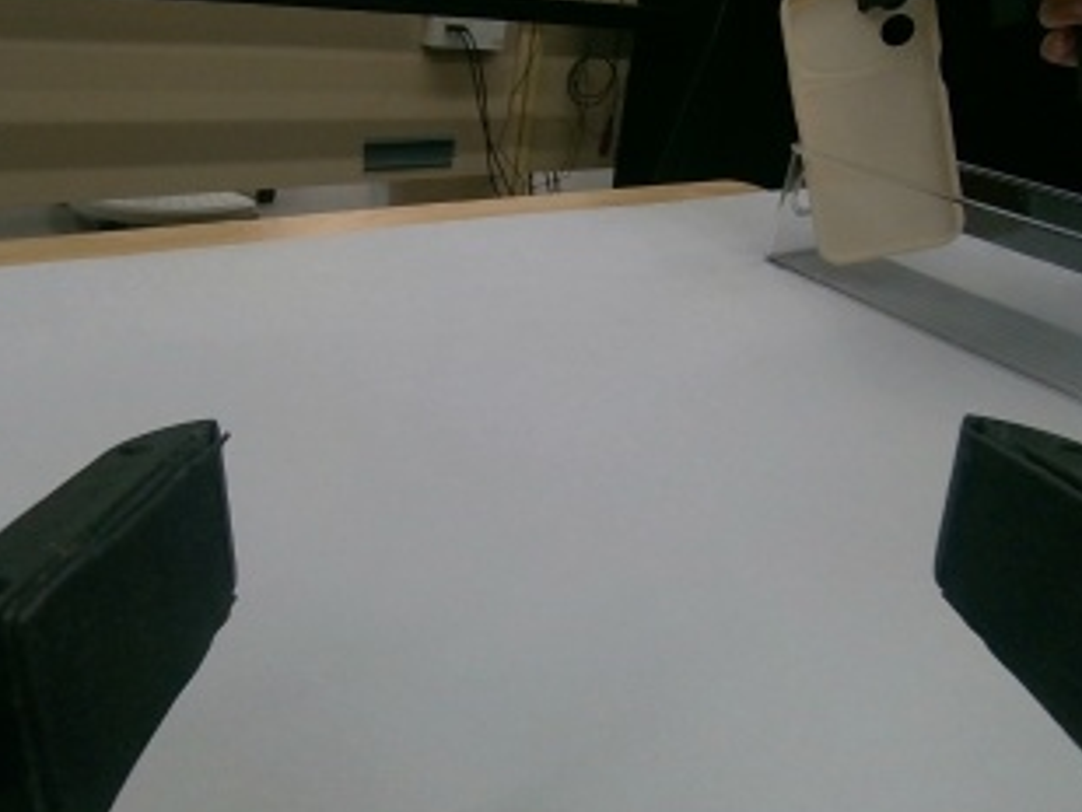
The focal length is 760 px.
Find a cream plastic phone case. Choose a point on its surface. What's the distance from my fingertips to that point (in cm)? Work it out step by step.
Where the fingertips would meet: at (566, 452), depth ≈ 11.4 cm
Cream plastic phone case: at (863, 57), depth ≈ 46.1 cm
Forward = object depth − fingertip depth = 46.1 − 11.4 = 34.7 cm
Right of the fingertips ≈ 21.1 cm
Down from the fingertips ≈ -21.8 cm
Straight-line distance = √(forward² + right² + down²) = √(34.7² + 21.1² + (-21.8)²) = 46.1 cm
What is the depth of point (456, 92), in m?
1.59
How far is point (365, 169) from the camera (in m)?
1.56
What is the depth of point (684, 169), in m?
1.47
